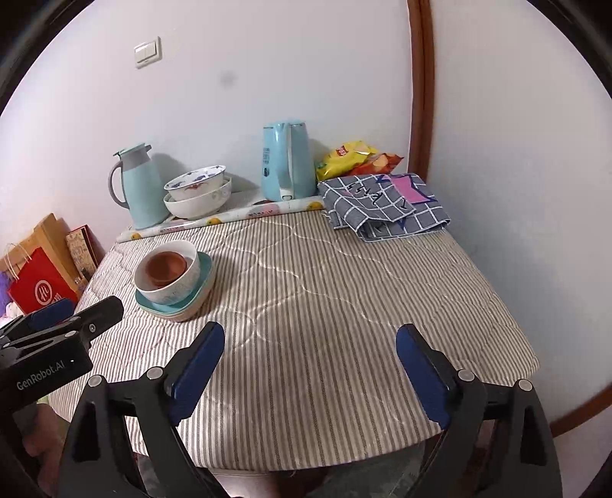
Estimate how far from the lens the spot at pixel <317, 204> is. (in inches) About 21.5 in.
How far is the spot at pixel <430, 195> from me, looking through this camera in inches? About 19.9 in.
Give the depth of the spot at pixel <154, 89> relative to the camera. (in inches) About 17.0 in.
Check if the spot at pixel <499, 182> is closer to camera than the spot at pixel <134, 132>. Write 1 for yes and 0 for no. 1
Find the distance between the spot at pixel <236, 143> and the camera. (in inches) About 23.8 in.
